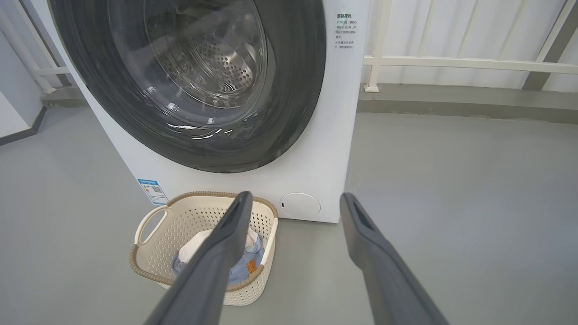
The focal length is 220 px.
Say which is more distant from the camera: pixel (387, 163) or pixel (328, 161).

Pixel (387, 163).

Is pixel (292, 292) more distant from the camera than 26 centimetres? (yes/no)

Yes.

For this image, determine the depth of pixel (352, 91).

36.8 centimetres.

